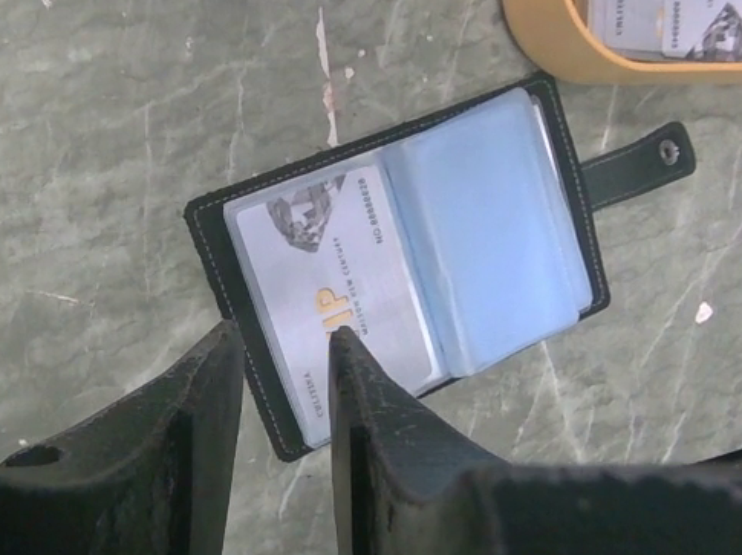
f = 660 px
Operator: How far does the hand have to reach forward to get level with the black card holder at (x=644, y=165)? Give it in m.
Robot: ~0.133 metres.
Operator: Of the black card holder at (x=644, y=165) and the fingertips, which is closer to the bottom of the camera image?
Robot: The fingertips.
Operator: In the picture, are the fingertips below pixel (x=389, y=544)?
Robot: No.
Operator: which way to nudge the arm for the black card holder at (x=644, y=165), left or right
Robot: Right.
